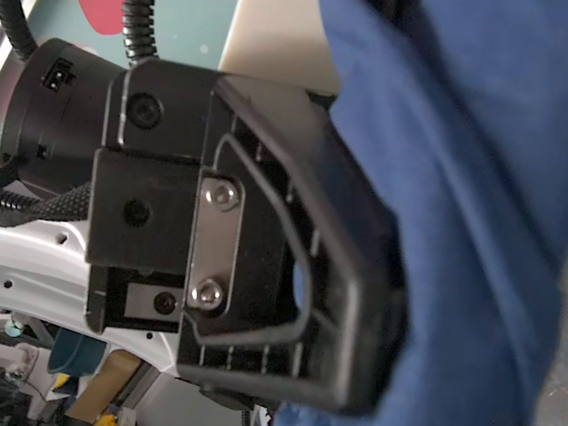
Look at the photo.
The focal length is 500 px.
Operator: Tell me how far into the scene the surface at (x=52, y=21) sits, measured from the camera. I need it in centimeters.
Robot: 59.8 cm.
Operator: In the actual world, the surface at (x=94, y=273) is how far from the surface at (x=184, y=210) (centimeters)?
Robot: I get 2.9 cm.
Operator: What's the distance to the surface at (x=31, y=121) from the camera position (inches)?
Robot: 7.2 in from the camera.
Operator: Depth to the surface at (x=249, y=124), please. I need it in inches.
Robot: Close to 3.5 in.
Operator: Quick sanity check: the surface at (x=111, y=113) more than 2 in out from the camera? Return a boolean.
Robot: true
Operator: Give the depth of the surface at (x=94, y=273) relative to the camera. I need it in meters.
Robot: Looks like 0.129 m.
